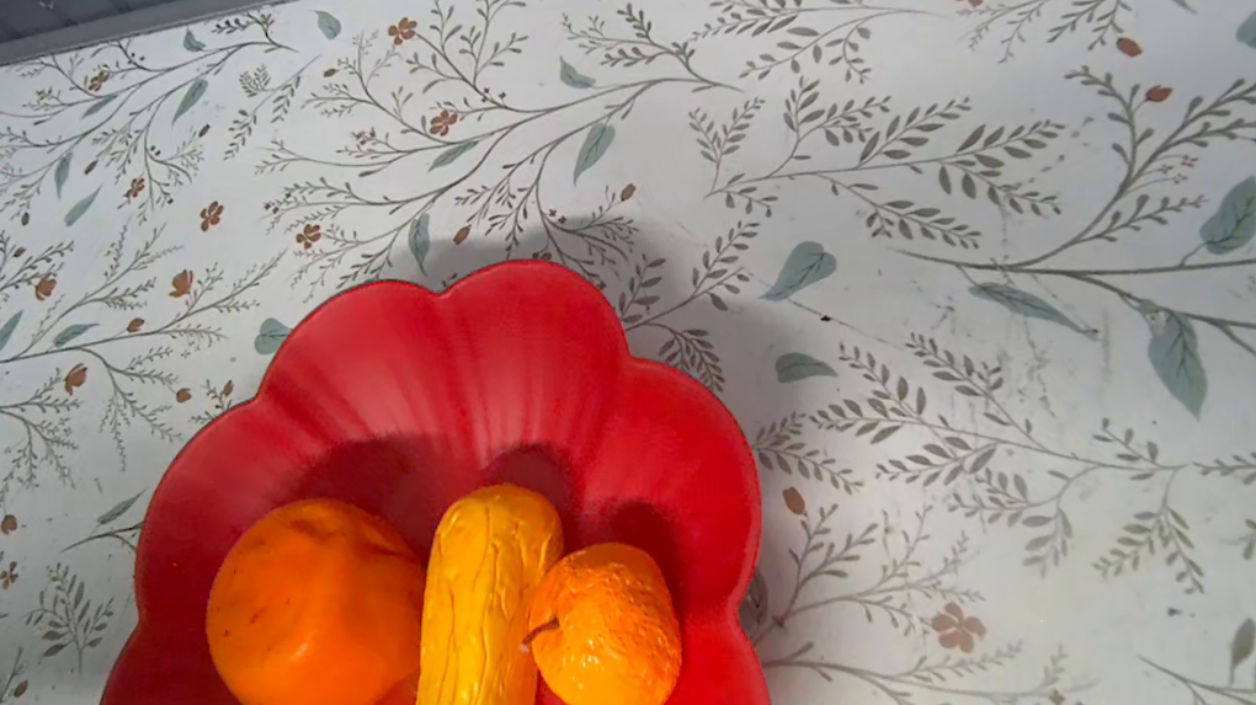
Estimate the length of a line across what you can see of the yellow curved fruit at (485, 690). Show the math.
Real size: about 4.0 cm
Opposite edges: (418, 674), (534, 703)
Size in the image = sqrt((534 - 418)^2 + (703 - 674)^2) = 120 px
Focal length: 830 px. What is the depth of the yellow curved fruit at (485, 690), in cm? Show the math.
Distance = focal length * real size / size in the image = 830 * 4.0 / 120 = 27.7 cm
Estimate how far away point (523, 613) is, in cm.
28.4
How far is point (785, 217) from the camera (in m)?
0.348
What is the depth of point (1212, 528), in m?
0.256
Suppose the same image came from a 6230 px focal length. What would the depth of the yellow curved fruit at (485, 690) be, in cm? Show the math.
Distance = focal length * real size / size in the image = 6230 * 4.0 / 120 = 207.7 cm
